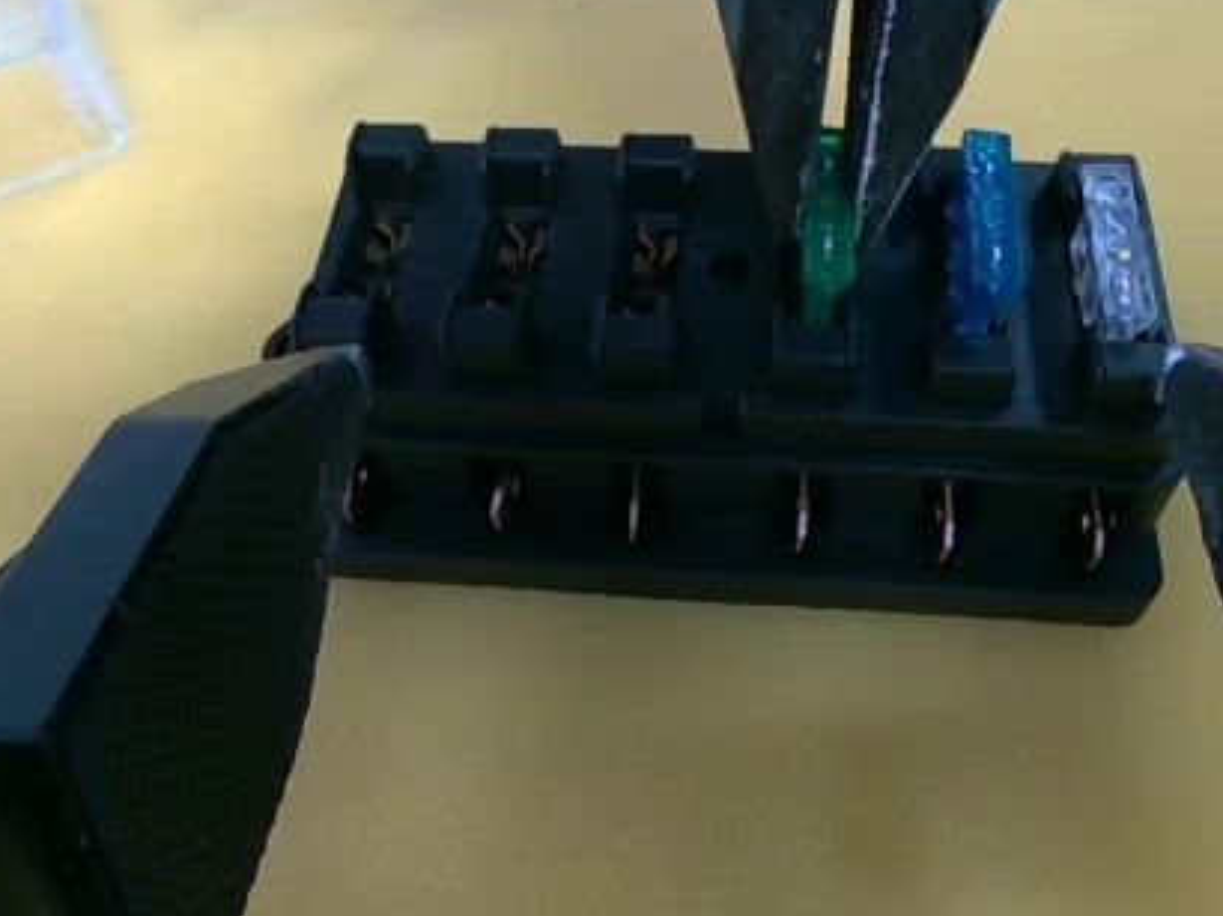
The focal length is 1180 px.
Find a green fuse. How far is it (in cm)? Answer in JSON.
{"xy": [827, 237], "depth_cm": 10.5}
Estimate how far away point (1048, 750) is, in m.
0.110
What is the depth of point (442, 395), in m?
0.108
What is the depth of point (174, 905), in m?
0.065
